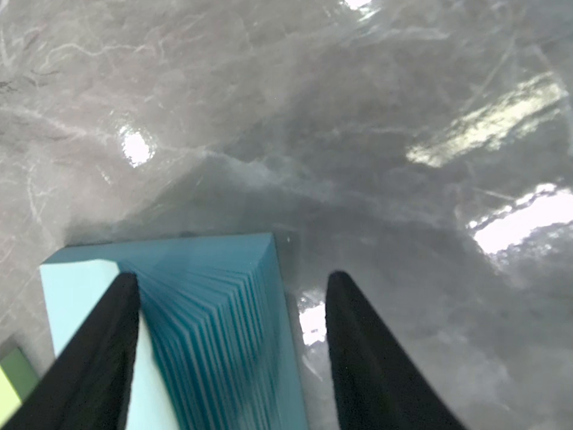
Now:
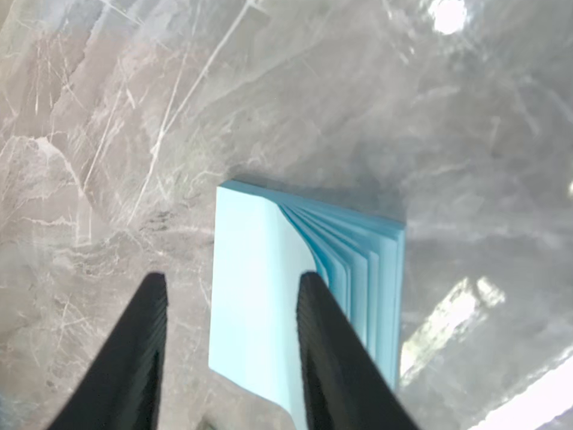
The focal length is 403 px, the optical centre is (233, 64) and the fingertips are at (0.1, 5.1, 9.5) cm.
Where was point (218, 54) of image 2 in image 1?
out of view
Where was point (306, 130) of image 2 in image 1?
[231, 29]
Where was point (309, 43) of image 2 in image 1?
out of view
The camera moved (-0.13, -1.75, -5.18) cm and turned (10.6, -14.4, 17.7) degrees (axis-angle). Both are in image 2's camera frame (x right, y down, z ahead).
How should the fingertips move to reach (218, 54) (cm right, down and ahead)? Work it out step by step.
Match in image 1: out of view, so can't triangulate
Estimated depth ≈ 19.2 cm
Right of the camera = (x - centre x) · depth / focal length = (218 - 233) · 19.2 / 403 = -0.7 cm
Down from the camera = (y - centre y) · depth / focal length = (54 - 64) · 19.2 / 403 = -0.5 cm
From the fingertips = (right, down, depth) - fingertips = (-0.7, -0.5, 19.2) - (0.1, 5.1, 9.5) = (-0.8, -5.6, 9.7) cm
Would closing now pinch that exact spot? no
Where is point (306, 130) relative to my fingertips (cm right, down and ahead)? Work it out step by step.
Match in image 1: (231, 29)
Lens distortion: small, but non-square pixels can throw off triangulation
Estimated depth ≈ 16.9 cm
Right of the camera ≈ 3.1 cm
Down from the camera ≈ 2.6 cm
From the fingertips = (right, down, depth) - fingertips = (3.1, 2.6, 16.9) - (0.1, 5.1, 9.5) = (3.0, -2.5, 7.4) cm
Would closing now pinch that exact spot? no
